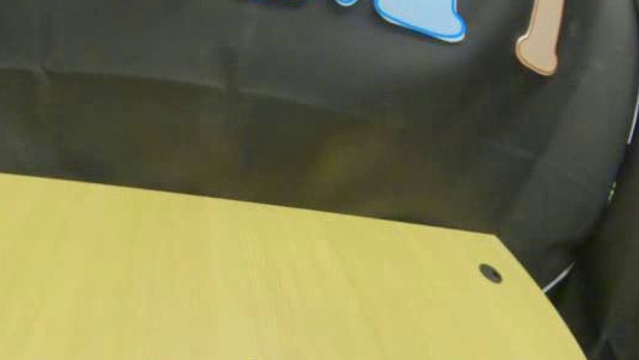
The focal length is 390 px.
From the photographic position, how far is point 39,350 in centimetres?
24.0

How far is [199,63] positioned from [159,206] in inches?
10.73

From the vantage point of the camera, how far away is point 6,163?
519 mm

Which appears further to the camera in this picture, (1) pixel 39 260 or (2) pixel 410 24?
(2) pixel 410 24

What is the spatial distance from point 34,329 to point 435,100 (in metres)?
0.733

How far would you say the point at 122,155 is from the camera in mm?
595

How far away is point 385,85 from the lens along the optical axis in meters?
0.686

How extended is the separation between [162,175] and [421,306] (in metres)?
0.489

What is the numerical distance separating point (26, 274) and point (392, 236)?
0.581 metres

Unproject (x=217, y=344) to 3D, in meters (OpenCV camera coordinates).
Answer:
(-0.090, 0.183, 0.339)

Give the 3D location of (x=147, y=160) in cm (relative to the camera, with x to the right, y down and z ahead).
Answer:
(-29.2, -4.2, 61.4)

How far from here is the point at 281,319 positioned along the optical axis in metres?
0.407

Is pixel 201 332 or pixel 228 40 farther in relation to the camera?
pixel 228 40

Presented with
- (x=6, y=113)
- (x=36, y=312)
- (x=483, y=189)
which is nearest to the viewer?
(x=36, y=312)

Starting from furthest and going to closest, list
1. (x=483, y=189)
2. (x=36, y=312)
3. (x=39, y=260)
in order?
(x=483, y=189), (x=39, y=260), (x=36, y=312)

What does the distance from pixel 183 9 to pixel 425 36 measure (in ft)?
1.384

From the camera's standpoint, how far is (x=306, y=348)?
1.237ft

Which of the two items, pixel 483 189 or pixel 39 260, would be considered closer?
pixel 39 260

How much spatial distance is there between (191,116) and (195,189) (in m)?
0.151

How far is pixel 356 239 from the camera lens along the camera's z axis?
63.8 centimetres

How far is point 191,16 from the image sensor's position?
1.801ft

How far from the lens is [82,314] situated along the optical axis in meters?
0.301

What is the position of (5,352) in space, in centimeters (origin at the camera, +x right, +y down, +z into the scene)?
(-25.8, 17.2, 22.0)
